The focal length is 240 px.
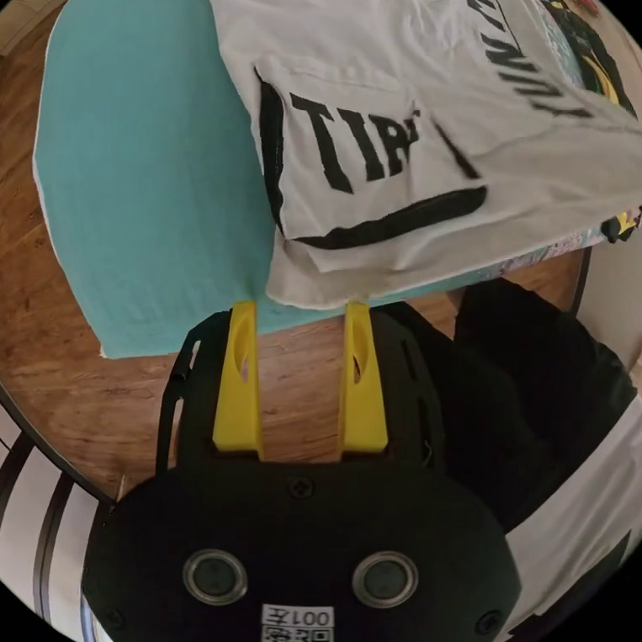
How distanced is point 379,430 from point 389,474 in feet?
0.058

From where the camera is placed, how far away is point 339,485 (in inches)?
1.98

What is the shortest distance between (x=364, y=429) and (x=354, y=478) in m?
0.019

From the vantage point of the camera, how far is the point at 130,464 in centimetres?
144.2

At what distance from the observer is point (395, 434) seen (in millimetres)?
68

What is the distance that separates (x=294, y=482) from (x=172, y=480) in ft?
0.106

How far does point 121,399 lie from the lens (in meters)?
1.145

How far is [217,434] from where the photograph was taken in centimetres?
6.4

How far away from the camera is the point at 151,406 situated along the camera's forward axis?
1.227 metres

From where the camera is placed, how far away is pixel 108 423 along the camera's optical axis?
1.207m

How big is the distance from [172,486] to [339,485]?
0.043 meters

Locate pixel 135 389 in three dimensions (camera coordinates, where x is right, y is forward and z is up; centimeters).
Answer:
(-112.0, 113.5, -43.6)

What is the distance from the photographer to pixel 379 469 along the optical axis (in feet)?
0.176

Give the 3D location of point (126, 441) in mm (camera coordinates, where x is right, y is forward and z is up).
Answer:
(-1496, 1326, -979)

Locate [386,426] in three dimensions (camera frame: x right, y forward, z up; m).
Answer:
(0.021, 0.071, -0.034)

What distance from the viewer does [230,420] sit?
0.068 meters
